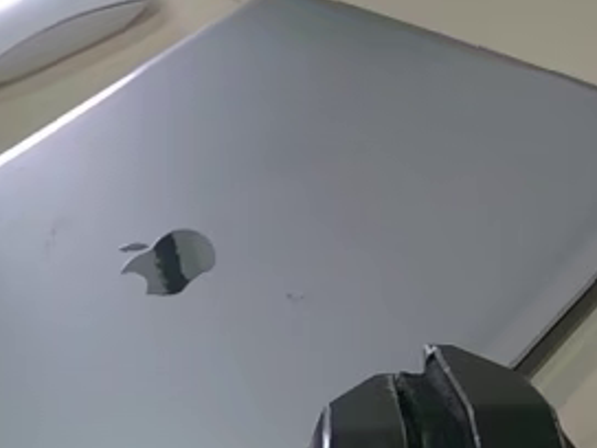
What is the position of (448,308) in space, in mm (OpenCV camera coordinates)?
(44, 25, 252)

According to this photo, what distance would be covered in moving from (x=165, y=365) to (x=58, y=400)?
3.3 centimetres

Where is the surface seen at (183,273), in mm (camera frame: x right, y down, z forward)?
(-37, 17, 284)

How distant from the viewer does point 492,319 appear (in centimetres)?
24.6

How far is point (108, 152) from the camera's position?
0.344 metres

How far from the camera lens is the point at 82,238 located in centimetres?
30.8

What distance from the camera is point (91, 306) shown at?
0.921 ft

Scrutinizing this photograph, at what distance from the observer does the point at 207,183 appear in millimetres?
318

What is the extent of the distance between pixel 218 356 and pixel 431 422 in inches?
7.39

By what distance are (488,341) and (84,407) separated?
11.8cm

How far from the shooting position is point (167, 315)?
27.2 cm

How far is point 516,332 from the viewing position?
9.50 inches

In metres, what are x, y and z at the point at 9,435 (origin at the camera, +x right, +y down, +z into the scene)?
(-0.083, 0.061, 0.247)

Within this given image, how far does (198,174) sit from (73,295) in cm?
6.7

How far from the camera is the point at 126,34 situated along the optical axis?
434 millimetres

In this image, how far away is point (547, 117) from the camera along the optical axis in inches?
12.08
